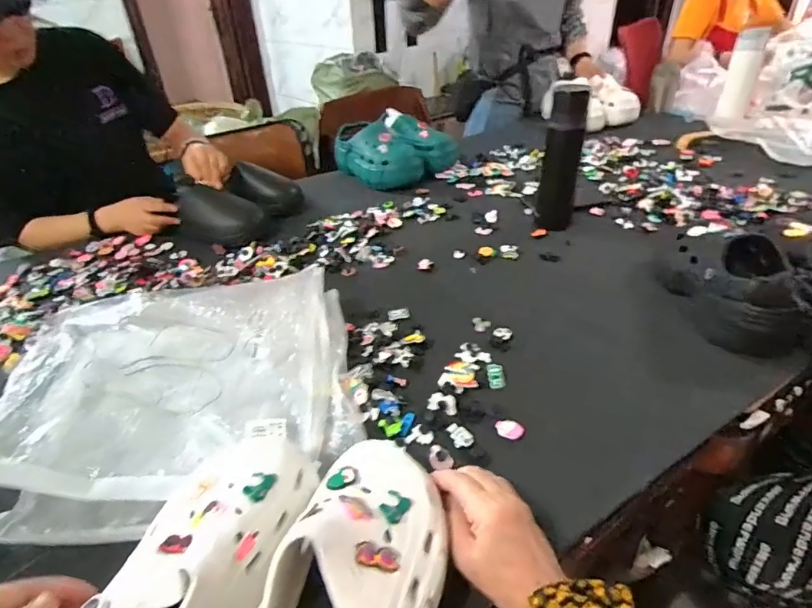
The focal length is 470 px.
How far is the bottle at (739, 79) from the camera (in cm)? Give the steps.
Edge pixels: (756, 26), (728, 120)
True span ~ 24.1 cm
Apparent span = sqrt((756 - 728)**2 + (120 - 26)**2) = 98 px
Depth = focal length * true span / apparent span = 470 * 24.1 / 98 = 115.6 cm
